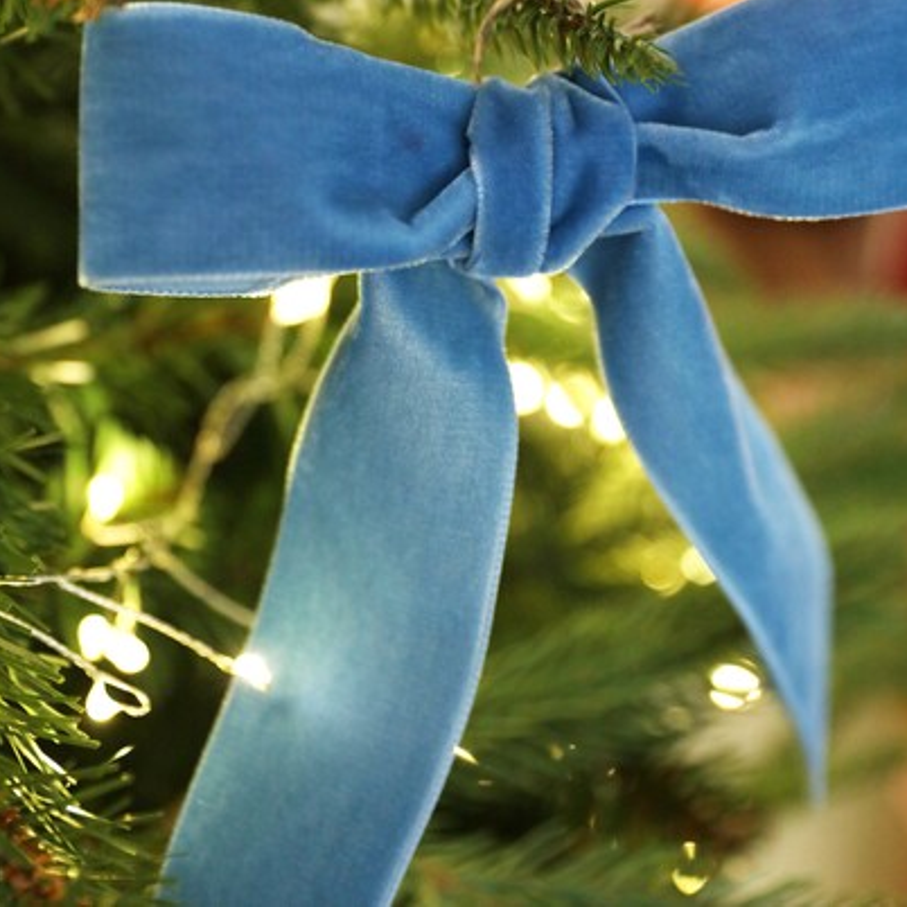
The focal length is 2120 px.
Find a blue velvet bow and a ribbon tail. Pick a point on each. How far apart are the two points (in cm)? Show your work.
Blue velvet bow: pixel (434, 359), depth ~ 26.0 cm
Ribbon tail: pixel (364, 612), depth ~ 26.7 cm
Gap in the image plane ~ 3.3 cm
Depth gap = 26.7 - 26.0 = 0.7 cm
Straight-line distance = sqrt(gap in the image plane**2 + depth gap**2) = sqrt(3.3**2 + 0.7**2) = 3.4 cm
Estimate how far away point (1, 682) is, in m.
0.25
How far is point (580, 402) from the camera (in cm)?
38.6
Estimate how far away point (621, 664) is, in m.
0.34
